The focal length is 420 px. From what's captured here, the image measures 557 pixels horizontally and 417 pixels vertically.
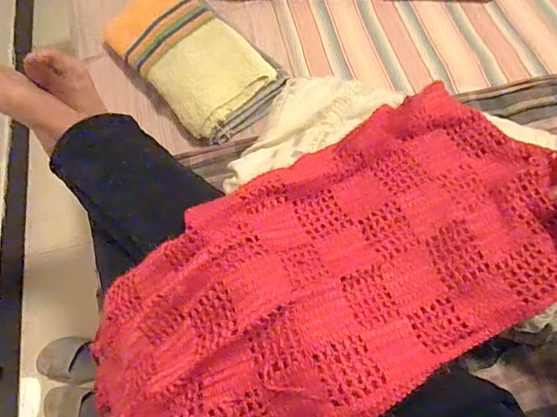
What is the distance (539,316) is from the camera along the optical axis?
1.425 feet

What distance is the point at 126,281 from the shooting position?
1.675 ft

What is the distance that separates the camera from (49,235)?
111.3cm

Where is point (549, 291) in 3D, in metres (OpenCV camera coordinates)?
(0.279, 0.086, 0.426)

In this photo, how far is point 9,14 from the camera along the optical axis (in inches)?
60.10

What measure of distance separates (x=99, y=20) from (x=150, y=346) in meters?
0.695

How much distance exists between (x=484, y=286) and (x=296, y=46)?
1.695ft

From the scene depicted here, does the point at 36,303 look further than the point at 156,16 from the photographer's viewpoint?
Yes

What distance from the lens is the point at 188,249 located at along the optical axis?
45.4cm

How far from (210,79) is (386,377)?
0.519m

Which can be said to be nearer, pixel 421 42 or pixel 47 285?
pixel 421 42

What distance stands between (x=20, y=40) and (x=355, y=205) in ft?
5.295

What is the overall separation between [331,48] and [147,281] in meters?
0.510

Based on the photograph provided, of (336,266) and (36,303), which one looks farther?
(36,303)

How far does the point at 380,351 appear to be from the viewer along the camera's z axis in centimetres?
40.7

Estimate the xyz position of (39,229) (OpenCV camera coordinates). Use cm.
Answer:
(-62.1, 5.4, 112.2)

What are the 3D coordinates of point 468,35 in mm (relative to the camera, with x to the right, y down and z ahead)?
(329, -300, 717)

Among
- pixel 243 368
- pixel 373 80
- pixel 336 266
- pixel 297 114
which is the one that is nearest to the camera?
pixel 243 368

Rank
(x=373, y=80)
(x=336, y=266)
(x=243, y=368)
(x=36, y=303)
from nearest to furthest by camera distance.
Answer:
(x=243, y=368), (x=336, y=266), (x=373, y=80), (x=36, y=303)

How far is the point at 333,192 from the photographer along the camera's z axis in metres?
0.513

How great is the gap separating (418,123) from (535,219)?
175 millimetres

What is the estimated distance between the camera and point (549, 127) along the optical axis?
62.5 cm

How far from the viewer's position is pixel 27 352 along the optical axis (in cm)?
104.9
